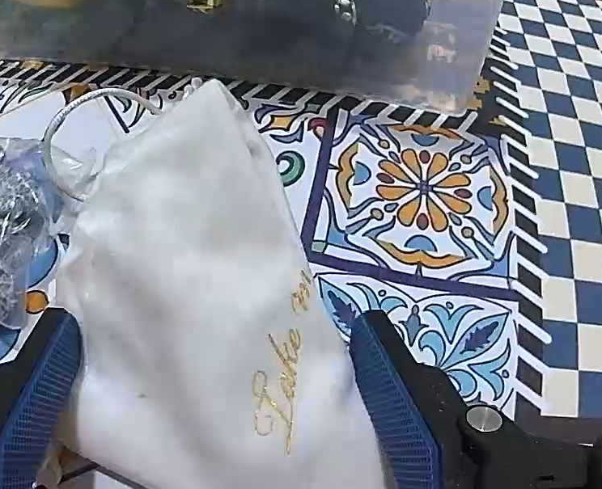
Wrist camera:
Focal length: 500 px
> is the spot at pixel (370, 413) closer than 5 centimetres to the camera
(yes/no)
No
